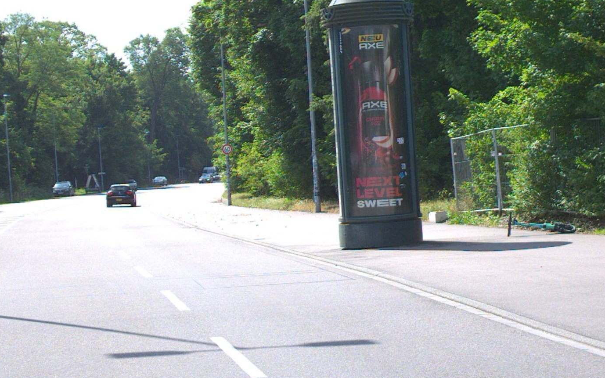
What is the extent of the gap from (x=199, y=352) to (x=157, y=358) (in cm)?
56

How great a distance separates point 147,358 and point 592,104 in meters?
16.9

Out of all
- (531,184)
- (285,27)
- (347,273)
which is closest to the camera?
(347,273)

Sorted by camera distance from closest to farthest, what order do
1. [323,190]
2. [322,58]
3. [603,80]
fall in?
1. [603,80]
2. [322,58]
3. [323,190]

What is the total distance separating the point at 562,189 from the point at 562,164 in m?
0.50

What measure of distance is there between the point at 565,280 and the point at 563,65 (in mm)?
10102

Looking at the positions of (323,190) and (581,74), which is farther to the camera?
(323,190)

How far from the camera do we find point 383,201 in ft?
88.7

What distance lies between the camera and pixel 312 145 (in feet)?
207

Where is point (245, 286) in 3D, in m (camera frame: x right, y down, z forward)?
(-0.79, 1.35, 20.84)

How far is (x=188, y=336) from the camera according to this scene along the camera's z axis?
49.0 feet

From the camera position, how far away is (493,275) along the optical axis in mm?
20221

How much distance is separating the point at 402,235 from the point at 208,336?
12385 mm

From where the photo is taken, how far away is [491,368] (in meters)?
12.1

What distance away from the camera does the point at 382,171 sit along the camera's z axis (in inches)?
1066

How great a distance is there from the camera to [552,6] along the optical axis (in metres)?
28.5

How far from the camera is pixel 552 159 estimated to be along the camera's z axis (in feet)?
97.0

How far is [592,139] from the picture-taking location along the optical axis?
94.9 ft

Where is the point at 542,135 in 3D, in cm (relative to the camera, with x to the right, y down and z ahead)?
(482, -107, 3011)

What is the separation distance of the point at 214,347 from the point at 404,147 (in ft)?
44.2

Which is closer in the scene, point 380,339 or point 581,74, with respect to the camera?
point 380,339

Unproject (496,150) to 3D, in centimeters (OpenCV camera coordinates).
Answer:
(441, -87, 3409)

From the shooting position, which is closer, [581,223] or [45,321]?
[45,321]
